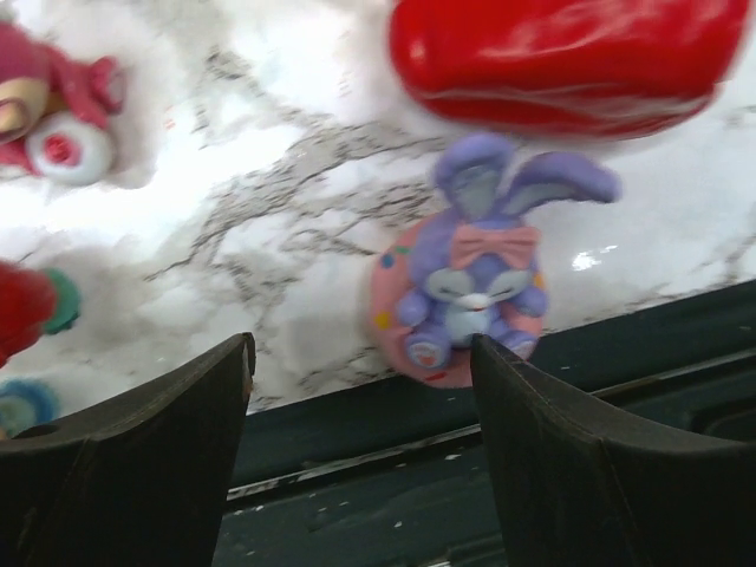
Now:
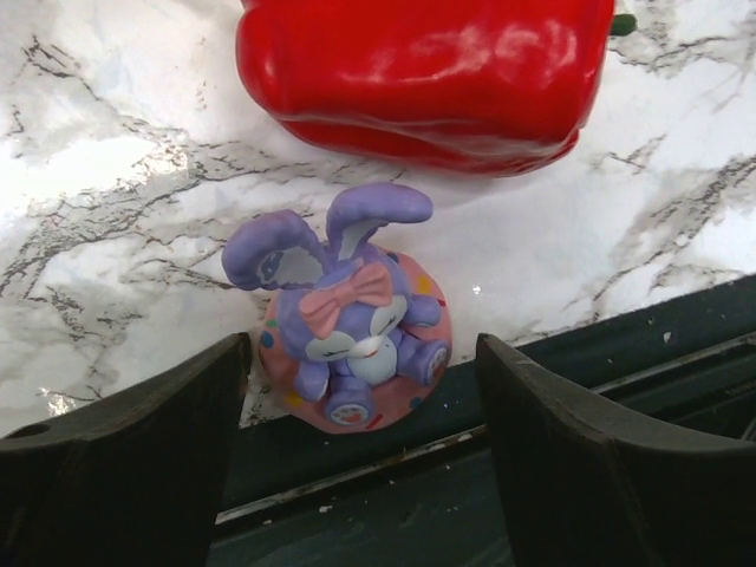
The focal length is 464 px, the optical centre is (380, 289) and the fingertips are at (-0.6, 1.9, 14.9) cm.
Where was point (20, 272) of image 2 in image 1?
[204, 243]
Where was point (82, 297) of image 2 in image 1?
[250, 263]
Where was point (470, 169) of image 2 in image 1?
[601, 132]
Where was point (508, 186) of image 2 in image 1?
[637, 147]
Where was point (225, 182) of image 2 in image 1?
[365, 159]
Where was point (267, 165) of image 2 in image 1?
[402, 142]
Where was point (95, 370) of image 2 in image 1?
[260, 326]
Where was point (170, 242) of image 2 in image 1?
[320, 215]
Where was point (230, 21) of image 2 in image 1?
[371, 14]
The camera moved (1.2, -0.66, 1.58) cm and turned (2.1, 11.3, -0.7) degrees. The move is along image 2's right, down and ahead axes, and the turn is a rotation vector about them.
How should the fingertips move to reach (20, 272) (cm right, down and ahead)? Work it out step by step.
Same point in image 1: (204, 243)
Lens distortion: small
With the camera's turn undone = (204, 243) rotated by (-2.1, -11.3, 0.7) degrees = (91, 253)
Shift in x = 91 - 20 = 71 px
Pixels from centre = 91 - 380 = -289 px
Depth = (focal length * move right - pixels from centre * move ahead) / shift = (464 * 1.2 - (-289) * 1.58) / 71 = (556.8 - (-456.62)) / 71 = 1013.42 / 71 = 14.3 cm
Right of the camera ~ -11.3 cm
Down from the camera ~ -0.5 cm
Offset = (right, down, depth) - fingertips = (-11.3, -0.5, 14.3) - (-0.6, 1.9, 14.9) = (-10.7, -2.4, -0.6) cm
Between the fingers? no
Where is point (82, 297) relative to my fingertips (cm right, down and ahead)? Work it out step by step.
Same point in image 1: (250, 263)
Lens distortion: small
With the camera's turn undone = (250, 263) rotated by (-2.1, -11.3, 0.7) degrees = (145, 276)
Shift in x = 145 - 82 = 63 px
Pixels from centre = 145 - 380 = -235 px
Depth = (focal length * move right - pixels from centre * move ahead) / shift = (464 * 1.2 - (-235) * 1.58) / 63 = (556.8 - (-371.3)) / 63 = 928.1 / 63 = 14.7 cm
Right of the camera ~ -9.6 cm
Down from the camera ~ 0.3 cm
Offset = (right, down, depth) - fingertips = (-9.6, 0.3, 14.7) - (-0.6, 1.9, 14.9) = (-9.0, -1.6, -0.2) cm
Between the fingers? no
